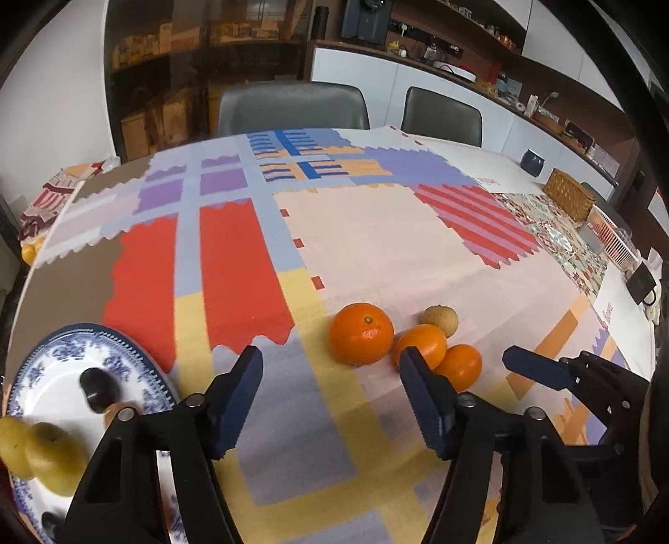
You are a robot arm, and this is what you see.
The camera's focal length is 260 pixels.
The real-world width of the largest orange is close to 0.041 m.
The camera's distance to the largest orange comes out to 0.144 m.
